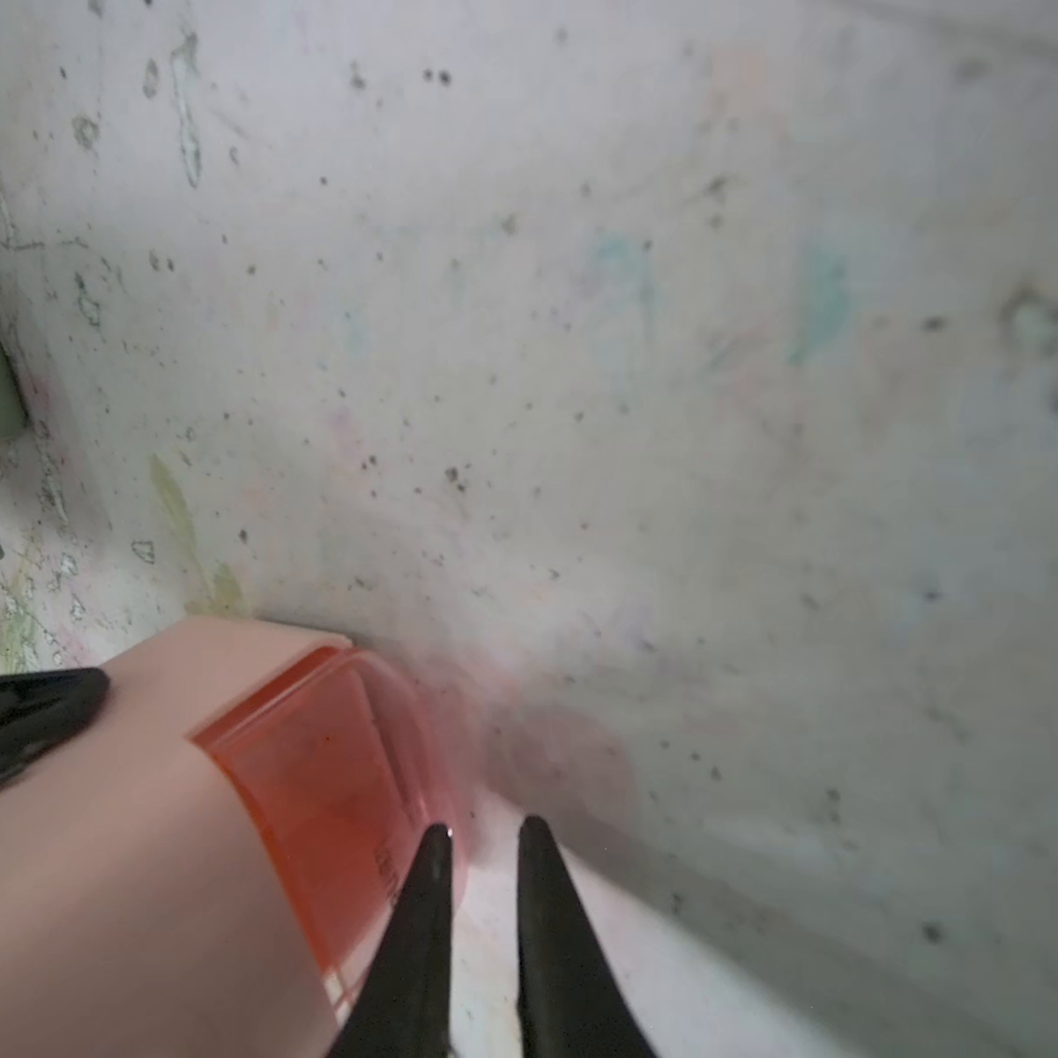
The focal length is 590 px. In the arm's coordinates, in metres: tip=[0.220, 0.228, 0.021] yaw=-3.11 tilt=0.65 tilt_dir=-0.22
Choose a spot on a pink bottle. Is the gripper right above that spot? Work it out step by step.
Pink bottle: pixel (152, 901)
Spot straight below the gripper: (520, 809)
Error right in the image ~ -0.025 m
Error up in the image ~ 0.009 m, after correcting for the viewing angle (in raw pixels, the point is below the landing spot)
Image right, in the arm's axes = (cos(yaw), sin(yaw)) = (cos(-3.11), sin(-3.11)) = (-1.000, -0.032)
Image up, in the arm's axes = (-sin(yaw), cos(yaw)) = (0.032, -1.000)
Move = error right * image right + error up * image up = -0.025 * (-1.000, -0.032) + 0.009 * (0.032, -1.000) = (0.025, -0.008) m
New position = tip + move = (0.220, 0.228) + (0.025, -0.008) = (0.245, 0.220) m
Distance to move = sqrt(0.025**2 + (-0.008)**2) = 0.026 m
Lined up (within 0.02 m)? 0.026 >= 0.02, so no
